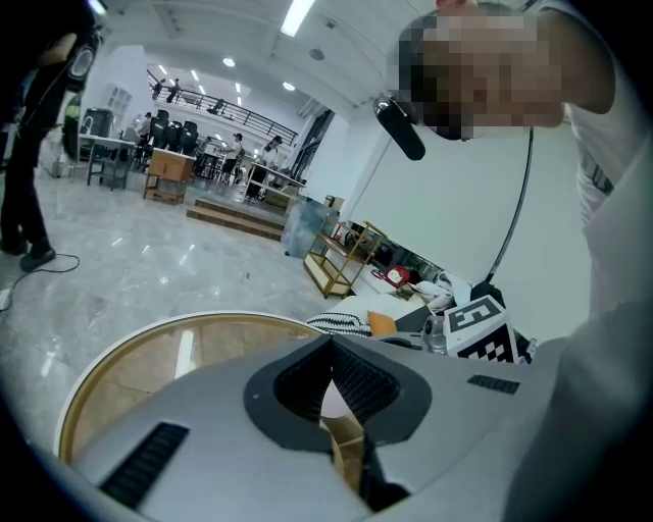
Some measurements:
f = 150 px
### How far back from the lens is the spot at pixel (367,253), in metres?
In camera coordinates, the spot at pixel (367,253) has a depth of 1.6 meters.

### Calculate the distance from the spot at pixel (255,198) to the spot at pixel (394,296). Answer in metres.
The distance from the spot at pixel (255,198) to the spot at pixel (394,296) is 3.4 meters.

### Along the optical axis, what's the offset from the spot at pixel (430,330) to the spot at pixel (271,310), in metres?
The spot at pixel (271,310) is farther from the camera than the spot at pixel (430,330) by 0.8 meters.

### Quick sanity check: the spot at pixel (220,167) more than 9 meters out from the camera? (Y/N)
N

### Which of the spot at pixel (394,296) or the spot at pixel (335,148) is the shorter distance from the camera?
Of the spot at pixel (394,296) and the spot at pixel (335,148), the shallower in depth is the spot at pixel (394,296).

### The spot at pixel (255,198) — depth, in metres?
The camera is separated from the spot at pixel (255,198) by 3.2 meters.

